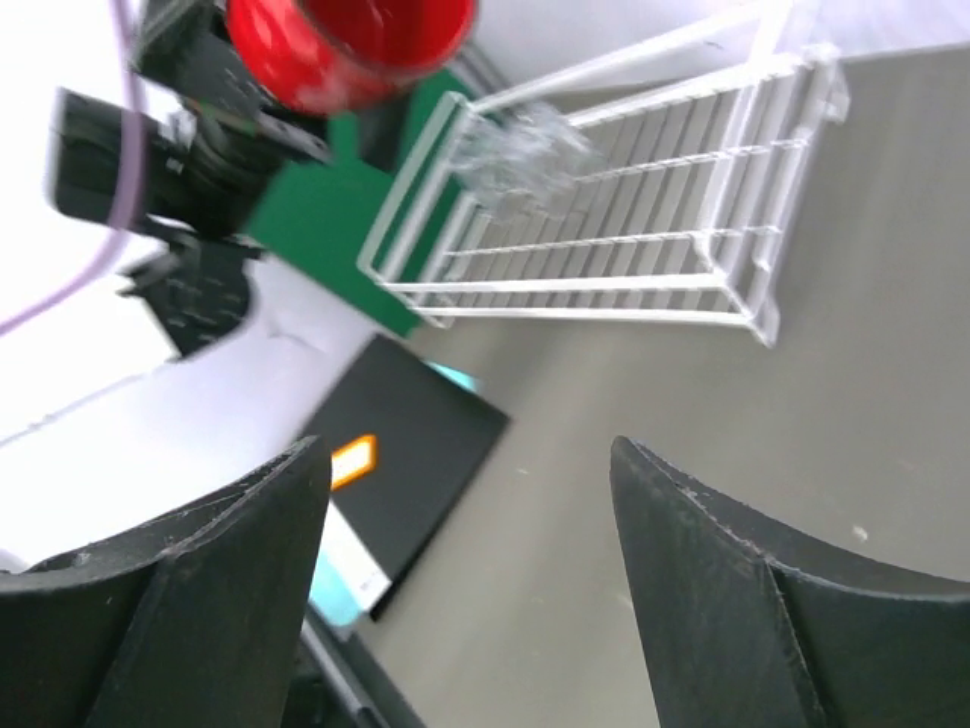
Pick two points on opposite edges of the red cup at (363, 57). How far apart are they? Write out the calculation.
Actual span: about 8.4 cm
Opposite edges: (241, 57), (449, 57)
Span in pixels = 449 - 241 = 208 px
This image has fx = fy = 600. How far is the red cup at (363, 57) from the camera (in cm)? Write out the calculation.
Distance = focal length * actual span / span in pixels = 600 * 8.4 / 208 = 24.2 cm
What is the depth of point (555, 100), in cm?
78.6
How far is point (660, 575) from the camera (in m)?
0.109
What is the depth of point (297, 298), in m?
0.785
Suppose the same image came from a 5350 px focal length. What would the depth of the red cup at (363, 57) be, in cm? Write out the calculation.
Distance = focal length * actual span / span in pixels = 5350 * 8.4 / 208 = 216.1 cm
